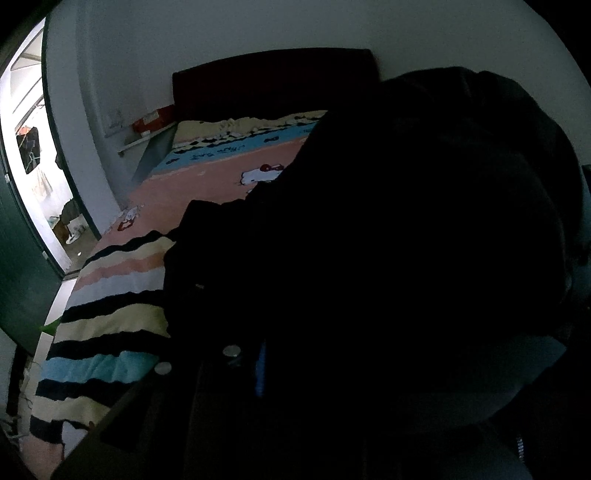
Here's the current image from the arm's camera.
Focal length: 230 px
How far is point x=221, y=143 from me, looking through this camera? 1061 mm.
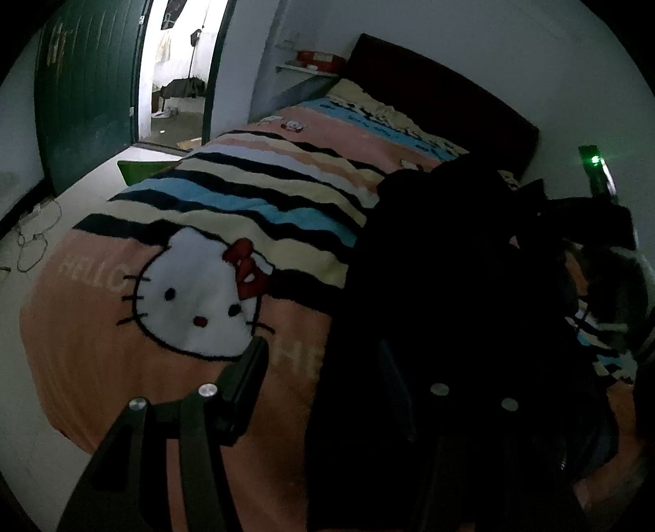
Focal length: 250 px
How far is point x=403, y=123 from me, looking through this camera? 1263 mm.
